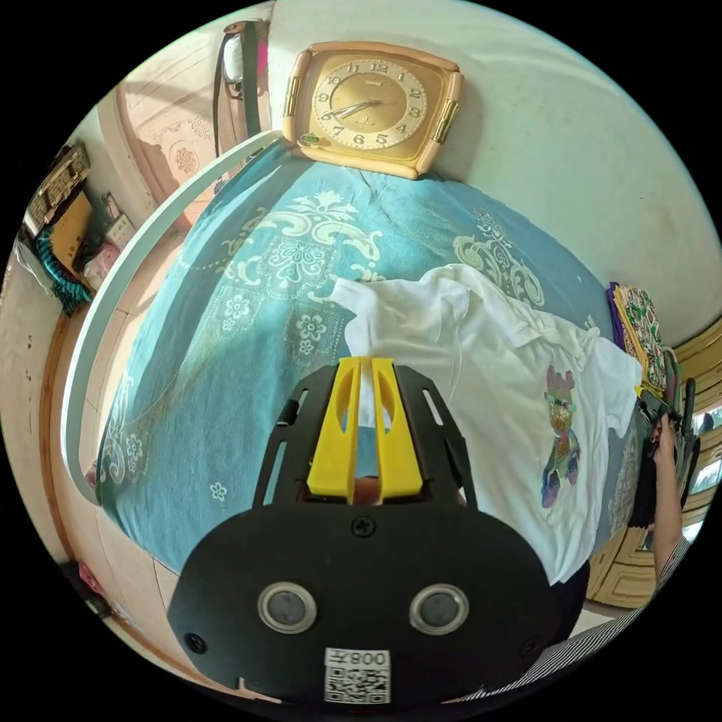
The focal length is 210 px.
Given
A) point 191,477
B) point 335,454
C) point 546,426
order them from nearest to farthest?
1. point 335,454
2. point 191,477
3. point 546,426

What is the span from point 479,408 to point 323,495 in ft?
0.898

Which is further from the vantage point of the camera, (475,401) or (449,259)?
(449,259)

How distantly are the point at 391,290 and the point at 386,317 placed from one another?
4.5 cm

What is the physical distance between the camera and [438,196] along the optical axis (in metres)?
0.392

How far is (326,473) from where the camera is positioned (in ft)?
0.210

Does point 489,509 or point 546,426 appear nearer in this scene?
point 489,509

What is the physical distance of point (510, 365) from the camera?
297 millimetres

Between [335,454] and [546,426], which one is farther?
[546,426]

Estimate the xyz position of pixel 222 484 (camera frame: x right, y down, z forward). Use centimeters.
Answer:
(-17.2, 14.1, 19.6)

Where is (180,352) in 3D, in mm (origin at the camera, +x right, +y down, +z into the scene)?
(-255, -20, 226)

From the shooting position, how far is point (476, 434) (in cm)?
26.1

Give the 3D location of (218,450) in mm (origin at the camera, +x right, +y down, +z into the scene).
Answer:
(-176, 100, 206)

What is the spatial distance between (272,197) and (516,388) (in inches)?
22.45

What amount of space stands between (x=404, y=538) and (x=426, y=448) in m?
0.034

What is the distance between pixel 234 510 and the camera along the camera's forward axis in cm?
18.8

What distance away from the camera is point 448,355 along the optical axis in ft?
0.909

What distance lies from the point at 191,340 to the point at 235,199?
1.040 ft

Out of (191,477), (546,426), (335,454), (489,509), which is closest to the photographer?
(335,454)

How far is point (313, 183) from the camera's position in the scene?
0.348m

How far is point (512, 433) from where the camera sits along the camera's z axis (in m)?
0.270

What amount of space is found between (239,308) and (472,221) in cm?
51.4

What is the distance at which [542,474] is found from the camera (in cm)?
25.6
